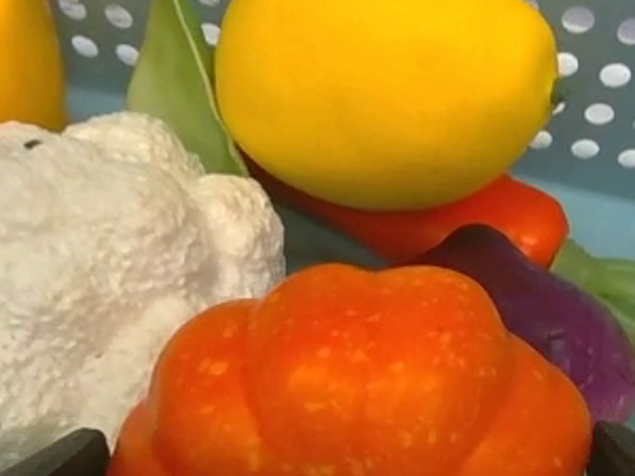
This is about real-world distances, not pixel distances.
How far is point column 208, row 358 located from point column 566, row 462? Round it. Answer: About 5 centimeters.
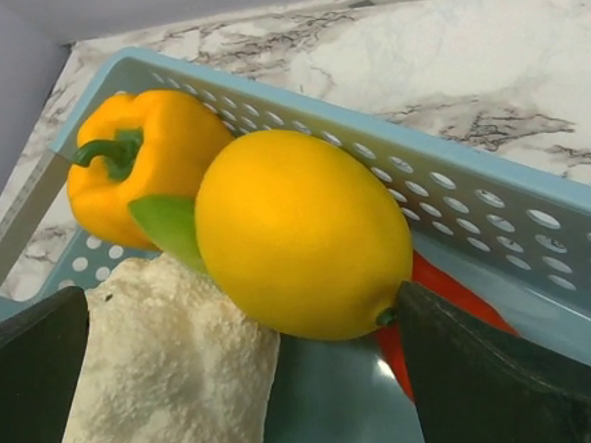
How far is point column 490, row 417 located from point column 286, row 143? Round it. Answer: About 10 centimeters.
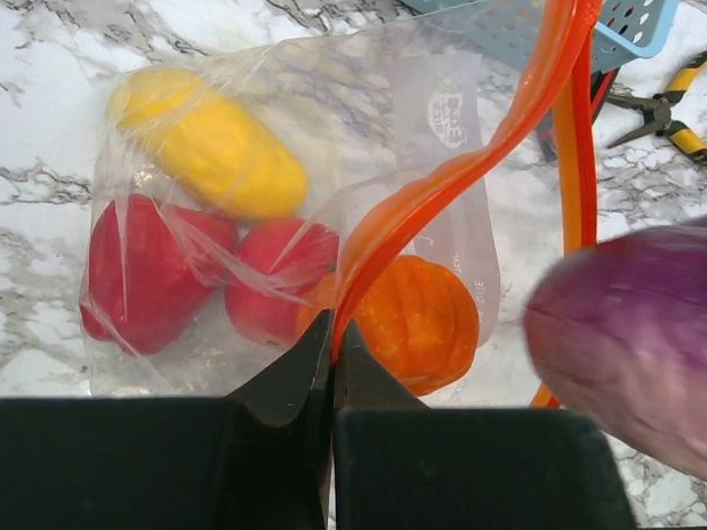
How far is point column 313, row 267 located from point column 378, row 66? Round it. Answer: About 18 centimeters.
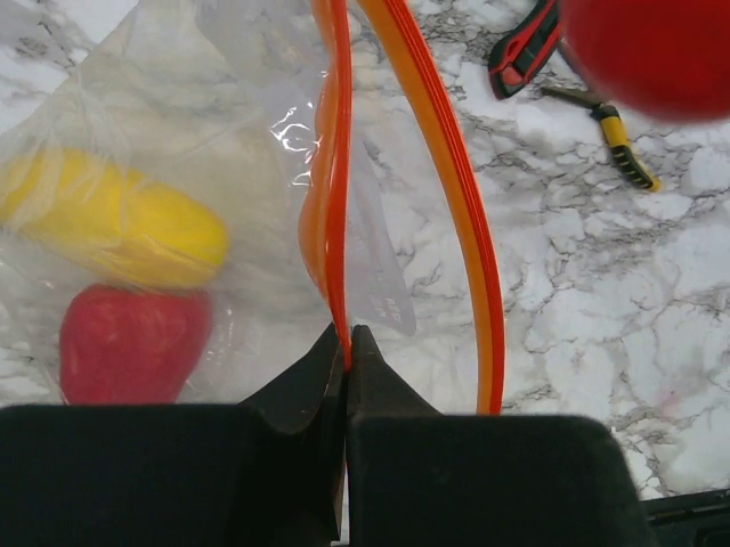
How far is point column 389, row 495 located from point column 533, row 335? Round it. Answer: About 38 centimeters.
